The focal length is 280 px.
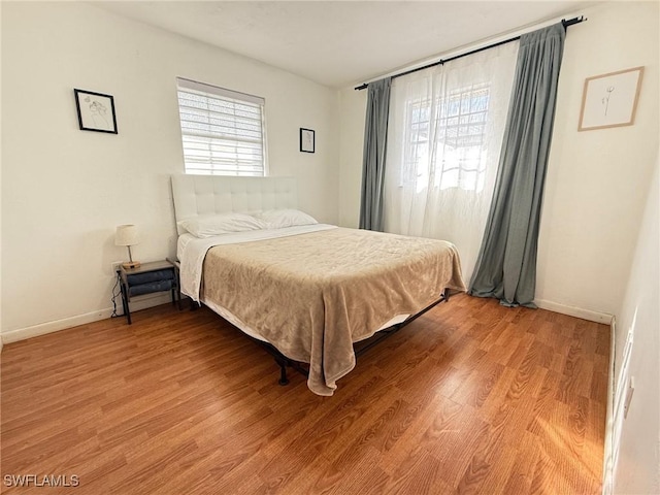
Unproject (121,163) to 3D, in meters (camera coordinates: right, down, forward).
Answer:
(-1.94, -0.78, 2.58)

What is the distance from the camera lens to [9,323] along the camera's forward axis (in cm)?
221

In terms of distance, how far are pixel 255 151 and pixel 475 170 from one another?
8.72 feet

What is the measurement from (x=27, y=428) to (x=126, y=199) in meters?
1.88

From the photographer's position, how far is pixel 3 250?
2.14 metres

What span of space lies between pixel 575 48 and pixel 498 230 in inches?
66.5

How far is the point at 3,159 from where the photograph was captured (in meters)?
2.06

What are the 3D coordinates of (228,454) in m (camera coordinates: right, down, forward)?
(-0.47, 0.96, 1.29)

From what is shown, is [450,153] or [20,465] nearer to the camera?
[20,465]

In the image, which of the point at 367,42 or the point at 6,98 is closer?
the point at 6,98

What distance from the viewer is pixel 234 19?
2.48m

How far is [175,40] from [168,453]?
3.44 m

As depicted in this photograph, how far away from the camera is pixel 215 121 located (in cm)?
318

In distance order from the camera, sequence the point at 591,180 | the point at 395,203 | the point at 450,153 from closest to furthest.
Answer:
the point at 591,180 → the point at 450,153 → the point at 395,203

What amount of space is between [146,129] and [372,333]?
282 cm

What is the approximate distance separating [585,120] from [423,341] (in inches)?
95.2

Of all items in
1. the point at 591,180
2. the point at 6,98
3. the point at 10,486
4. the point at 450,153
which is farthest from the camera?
the point at 450,153

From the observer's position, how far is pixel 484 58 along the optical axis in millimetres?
2910

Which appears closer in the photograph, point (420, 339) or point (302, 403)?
point (302, 403)

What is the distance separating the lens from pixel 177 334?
238 cm

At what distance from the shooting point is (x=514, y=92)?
272 cm

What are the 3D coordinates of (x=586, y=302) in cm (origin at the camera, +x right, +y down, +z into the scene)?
(243, 52, 263)

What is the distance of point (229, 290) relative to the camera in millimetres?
2012
